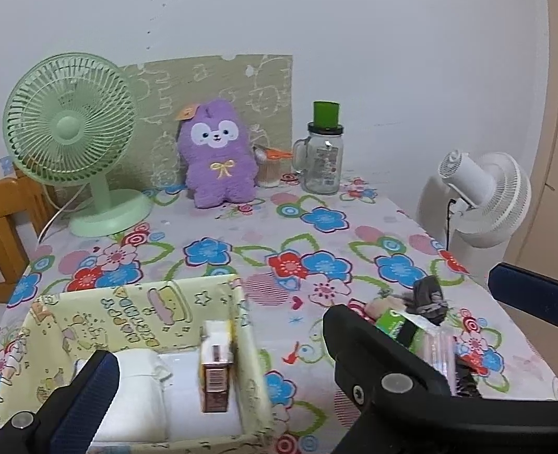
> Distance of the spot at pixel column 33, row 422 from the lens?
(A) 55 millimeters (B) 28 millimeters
(A) 55 millimeters
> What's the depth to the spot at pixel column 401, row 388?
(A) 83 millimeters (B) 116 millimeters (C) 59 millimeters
(C) 59 millimeters
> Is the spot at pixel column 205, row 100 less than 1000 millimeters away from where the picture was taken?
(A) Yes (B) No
(A) Yes
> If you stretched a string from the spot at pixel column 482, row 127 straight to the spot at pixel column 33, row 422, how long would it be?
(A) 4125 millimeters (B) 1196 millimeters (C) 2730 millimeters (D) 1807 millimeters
(B) 1196 millimeters
